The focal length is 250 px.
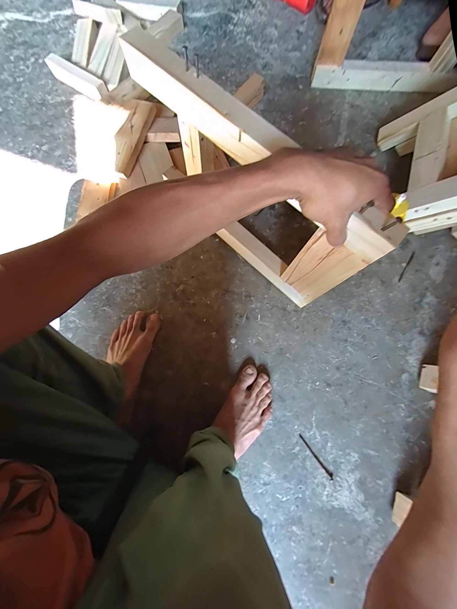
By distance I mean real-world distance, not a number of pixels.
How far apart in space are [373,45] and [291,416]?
1.160 meters

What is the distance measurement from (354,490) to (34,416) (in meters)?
0.553

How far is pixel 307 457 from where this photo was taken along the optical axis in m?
0.488

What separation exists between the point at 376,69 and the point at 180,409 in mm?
1028

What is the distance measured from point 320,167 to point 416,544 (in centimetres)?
29.0

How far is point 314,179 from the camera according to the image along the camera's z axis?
233 millimetres

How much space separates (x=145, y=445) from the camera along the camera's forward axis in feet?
1.570

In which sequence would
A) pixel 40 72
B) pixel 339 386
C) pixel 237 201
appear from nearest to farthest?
pixel 237 201, pixel 339 386, pixel 40 72

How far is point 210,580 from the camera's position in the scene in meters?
0.122

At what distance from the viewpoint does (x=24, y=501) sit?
21.3 centimetres

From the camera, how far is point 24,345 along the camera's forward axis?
0.292 meters

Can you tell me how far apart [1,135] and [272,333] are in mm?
958

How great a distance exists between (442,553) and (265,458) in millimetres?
393

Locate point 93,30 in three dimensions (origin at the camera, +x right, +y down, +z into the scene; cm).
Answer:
(-42.6, -86.3, 77.3)

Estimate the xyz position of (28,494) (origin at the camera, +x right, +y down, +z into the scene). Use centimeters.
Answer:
(-17.3, 16.4, 21.2)

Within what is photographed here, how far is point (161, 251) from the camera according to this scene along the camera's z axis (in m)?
0.264

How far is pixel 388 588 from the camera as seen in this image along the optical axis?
17.0cm

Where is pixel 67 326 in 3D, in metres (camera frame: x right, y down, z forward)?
(-0.373, 0.051, 0.569)

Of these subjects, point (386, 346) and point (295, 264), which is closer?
point (295, 264)

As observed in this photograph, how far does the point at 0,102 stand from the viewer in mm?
750

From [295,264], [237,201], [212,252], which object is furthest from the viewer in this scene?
[212,252]

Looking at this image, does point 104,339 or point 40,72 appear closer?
point 104,339
